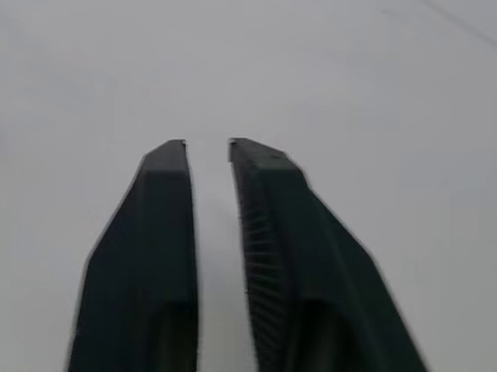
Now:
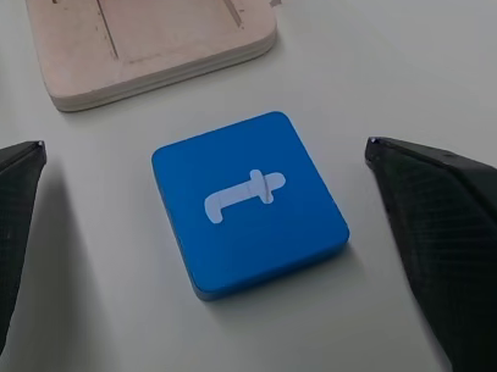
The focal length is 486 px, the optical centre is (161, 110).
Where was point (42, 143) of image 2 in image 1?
out of view
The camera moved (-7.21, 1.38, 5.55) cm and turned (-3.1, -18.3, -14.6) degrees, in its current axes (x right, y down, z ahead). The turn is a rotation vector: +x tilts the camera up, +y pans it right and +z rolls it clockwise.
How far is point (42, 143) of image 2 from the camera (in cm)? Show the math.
Match in image 1: out of view, so can't triangulate
Depth by eye: about 9.2 cm
